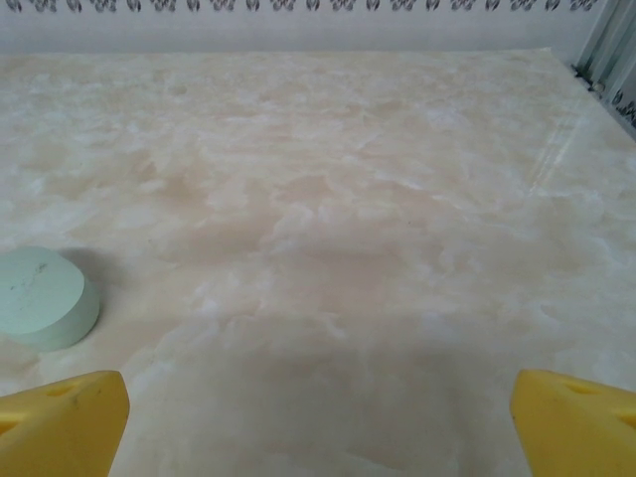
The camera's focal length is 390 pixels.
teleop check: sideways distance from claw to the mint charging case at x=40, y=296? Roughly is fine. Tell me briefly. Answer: I'd say 13 centimetres left.
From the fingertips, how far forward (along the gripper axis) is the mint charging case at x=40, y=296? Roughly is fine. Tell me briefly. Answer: The mint charging case at x=40, y=296 is 8 centimetres ahead.
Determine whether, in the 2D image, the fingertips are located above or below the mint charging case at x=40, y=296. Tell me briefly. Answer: The fingertips appear below the mint charging case at x=40, y=296 in the 2D image.
